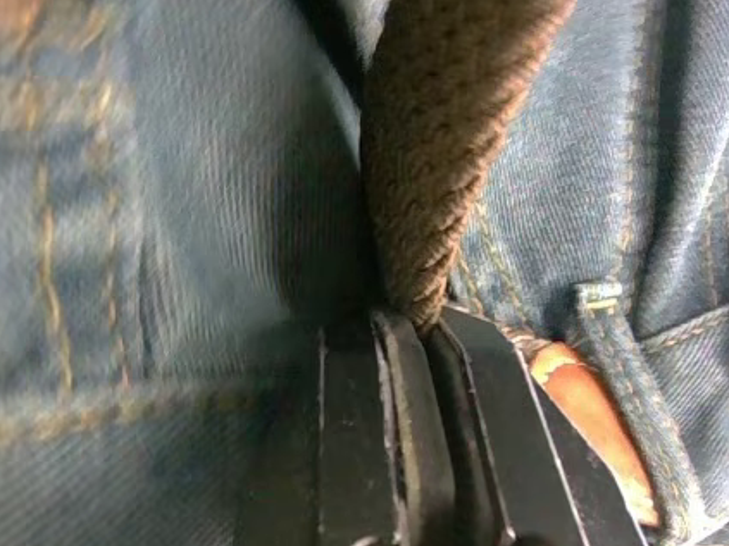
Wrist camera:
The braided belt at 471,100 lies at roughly 6 centimeters from the camera.
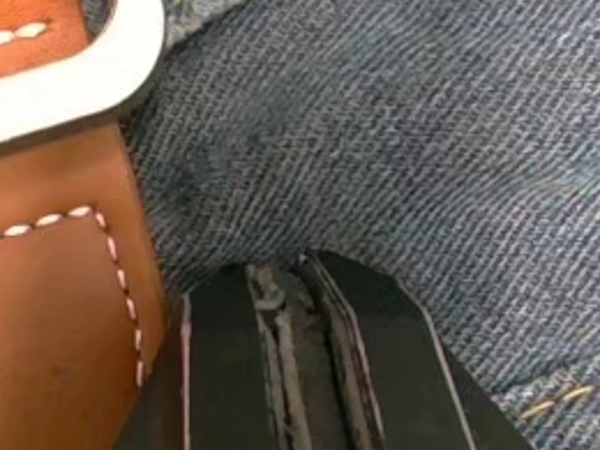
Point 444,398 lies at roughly 7 centimeters from the camera.
